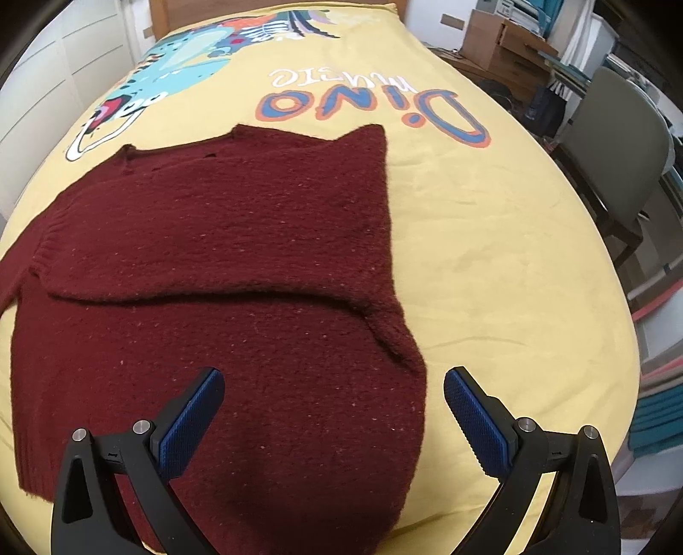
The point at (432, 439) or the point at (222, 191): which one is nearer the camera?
The point at (432, 439).

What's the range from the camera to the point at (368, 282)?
Approx. 18 cm.

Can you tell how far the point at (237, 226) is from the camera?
Approx. 20 cm.

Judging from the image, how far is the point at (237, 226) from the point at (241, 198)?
Approx. 3 cm.

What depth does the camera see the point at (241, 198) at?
Approx. 21 cm.

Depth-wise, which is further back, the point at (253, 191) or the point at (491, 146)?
The point at (491, 146).

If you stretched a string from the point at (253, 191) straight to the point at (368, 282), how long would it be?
Approx. 13 cm.

